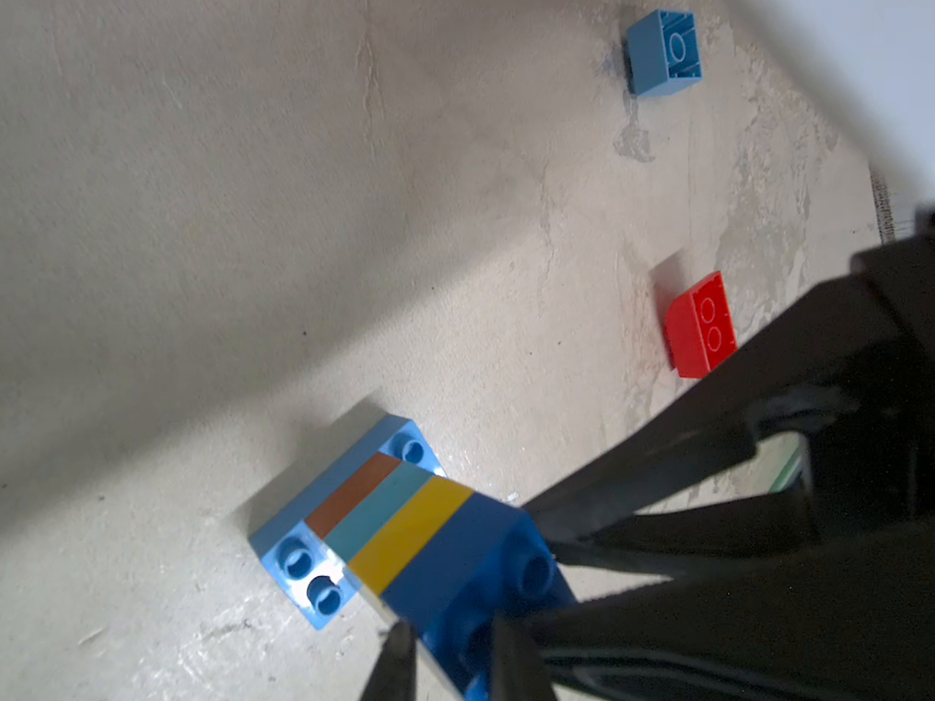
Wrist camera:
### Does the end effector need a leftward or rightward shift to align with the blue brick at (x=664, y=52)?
Right.

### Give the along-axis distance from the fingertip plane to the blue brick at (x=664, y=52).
~0.211 m.

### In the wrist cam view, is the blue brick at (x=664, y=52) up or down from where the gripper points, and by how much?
0.107 m up.

